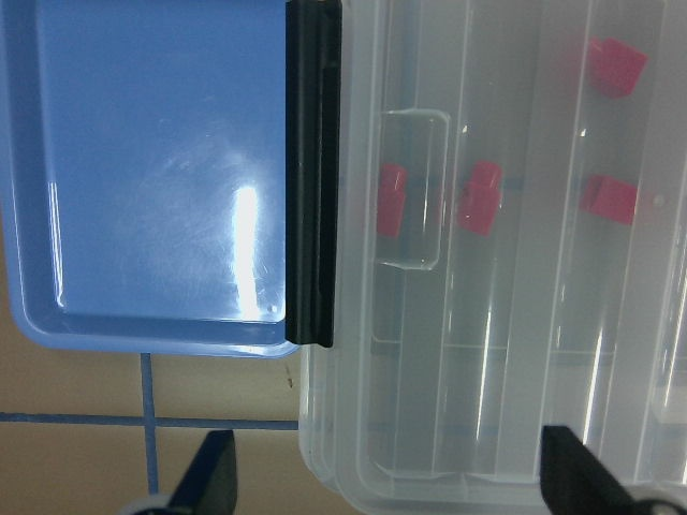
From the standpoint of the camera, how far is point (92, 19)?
41.2cm

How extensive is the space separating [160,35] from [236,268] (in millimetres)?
206

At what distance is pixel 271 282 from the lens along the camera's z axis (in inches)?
17.91

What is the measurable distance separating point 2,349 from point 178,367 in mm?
170

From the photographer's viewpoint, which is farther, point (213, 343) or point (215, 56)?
point (213, 343)

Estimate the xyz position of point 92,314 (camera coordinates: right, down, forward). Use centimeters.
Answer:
(-23.6, 5.2, 46.4)

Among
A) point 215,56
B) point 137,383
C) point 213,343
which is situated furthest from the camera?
point 137,383

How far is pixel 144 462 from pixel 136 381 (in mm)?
88

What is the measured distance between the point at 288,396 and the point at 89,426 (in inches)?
7.90

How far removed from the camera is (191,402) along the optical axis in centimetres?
48.2

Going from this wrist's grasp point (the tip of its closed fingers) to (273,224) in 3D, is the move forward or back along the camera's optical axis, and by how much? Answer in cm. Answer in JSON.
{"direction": "forward", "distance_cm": 28.4}

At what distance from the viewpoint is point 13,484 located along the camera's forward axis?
50.6 centimetres

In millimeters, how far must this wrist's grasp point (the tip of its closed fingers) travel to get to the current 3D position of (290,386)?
330

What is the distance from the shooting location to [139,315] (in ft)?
1.521

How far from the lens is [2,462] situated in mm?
501

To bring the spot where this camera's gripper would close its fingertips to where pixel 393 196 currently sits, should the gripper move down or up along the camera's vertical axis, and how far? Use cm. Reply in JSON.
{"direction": "up", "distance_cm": 11.0}

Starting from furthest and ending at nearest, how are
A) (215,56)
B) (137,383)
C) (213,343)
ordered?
(137,383)
(213,343)
(215,56)

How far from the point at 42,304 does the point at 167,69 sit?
240 mm

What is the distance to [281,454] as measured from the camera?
19.35 inches

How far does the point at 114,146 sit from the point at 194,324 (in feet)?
0.565

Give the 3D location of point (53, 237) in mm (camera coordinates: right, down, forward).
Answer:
(-265, -20, 450)

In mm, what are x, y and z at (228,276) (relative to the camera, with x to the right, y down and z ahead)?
(-108, 15, 454)

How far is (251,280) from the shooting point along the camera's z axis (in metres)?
0.455

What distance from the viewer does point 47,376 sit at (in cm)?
48.0

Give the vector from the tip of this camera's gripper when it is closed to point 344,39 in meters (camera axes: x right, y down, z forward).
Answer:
(-0.014, -0.165, 0.082)

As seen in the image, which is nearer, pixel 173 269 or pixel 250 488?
pixel 173 269

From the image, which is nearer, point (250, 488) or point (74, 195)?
point (74, 195)
